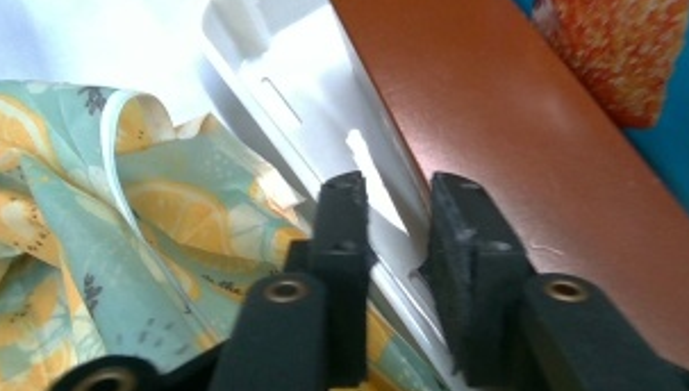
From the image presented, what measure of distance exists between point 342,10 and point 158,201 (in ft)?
0.284

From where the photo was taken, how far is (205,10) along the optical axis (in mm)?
204

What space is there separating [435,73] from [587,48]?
0.138 feet

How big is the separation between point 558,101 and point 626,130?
0.086 feet

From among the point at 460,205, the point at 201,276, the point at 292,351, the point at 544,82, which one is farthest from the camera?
the point at 201,276

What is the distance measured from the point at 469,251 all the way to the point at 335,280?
0.070ft

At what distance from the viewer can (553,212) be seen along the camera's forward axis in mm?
115

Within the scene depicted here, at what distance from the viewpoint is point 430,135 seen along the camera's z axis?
0.132m

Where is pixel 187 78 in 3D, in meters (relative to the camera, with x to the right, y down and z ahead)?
(-0.075, -0.056, 0.243)

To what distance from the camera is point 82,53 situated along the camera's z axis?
0.271m

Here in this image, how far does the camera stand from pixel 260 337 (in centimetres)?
6.4

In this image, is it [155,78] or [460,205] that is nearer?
[460,205]

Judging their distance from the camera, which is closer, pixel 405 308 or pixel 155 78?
pixel 405 308

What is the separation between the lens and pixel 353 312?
79 mm

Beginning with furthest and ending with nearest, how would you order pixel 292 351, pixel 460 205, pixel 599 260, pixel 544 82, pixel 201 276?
pixel 201 276 > pixel 544 82 > pixel 599 260 > pixel 460 205 > pixel 292 351

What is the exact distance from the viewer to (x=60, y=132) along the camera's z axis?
5.03 inches

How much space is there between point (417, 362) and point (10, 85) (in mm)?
135

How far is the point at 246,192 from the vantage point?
165 millimetres

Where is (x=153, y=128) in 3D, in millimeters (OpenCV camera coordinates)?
(-50, -18, 134)

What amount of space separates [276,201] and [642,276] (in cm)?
10.6

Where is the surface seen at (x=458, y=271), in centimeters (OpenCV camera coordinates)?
(1.8, 1.2, 7.6)

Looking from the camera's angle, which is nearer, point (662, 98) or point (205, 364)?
point (205, 364)

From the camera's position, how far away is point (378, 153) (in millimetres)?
194
